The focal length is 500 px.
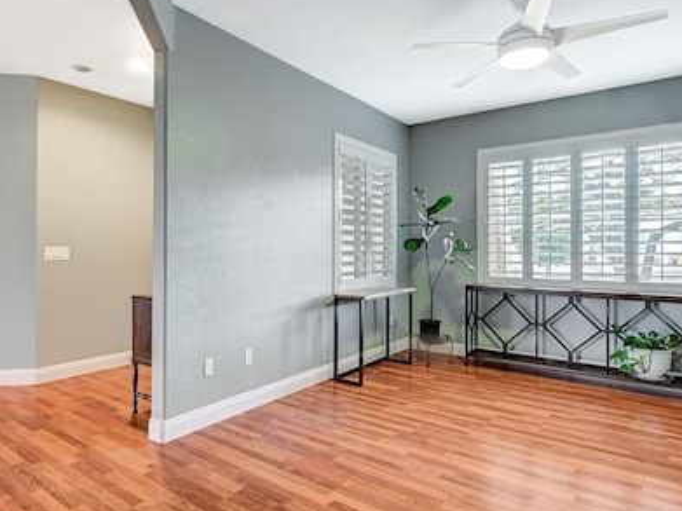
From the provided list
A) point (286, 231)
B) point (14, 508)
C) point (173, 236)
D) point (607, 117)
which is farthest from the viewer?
point (607, 117)

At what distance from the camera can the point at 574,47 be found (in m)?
3.88

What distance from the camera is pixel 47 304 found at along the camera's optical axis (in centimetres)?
437

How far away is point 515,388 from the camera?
4.49m

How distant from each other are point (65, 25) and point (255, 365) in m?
2.74

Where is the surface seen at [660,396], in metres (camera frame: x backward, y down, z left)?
(-4.34, 1.15, -2.59)

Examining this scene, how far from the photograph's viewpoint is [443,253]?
575 centimetres

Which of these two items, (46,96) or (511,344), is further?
(511,344)

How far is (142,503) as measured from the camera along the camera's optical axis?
239 centimetres

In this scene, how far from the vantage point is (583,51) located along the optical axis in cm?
395

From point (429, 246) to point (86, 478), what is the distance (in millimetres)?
4227

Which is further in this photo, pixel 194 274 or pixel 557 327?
pixel 557 327

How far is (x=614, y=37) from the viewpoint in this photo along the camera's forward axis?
3.71 meters

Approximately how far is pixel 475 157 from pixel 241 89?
2915mm

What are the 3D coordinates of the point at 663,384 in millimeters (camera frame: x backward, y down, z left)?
(-4342, 1053, -2623)

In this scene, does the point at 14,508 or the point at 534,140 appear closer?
the point at 14,508

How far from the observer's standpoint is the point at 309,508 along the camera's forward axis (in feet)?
7.88

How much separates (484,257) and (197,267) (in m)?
3.31

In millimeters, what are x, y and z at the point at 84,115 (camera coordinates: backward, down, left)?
(-4646, -1344, 2476)

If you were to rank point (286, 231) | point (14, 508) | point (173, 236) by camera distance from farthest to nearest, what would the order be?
point (286, 231) > point (173, 236) > point (14, 508)

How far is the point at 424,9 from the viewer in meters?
3.19

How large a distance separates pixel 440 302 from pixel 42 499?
435cm

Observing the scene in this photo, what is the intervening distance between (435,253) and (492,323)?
979mm
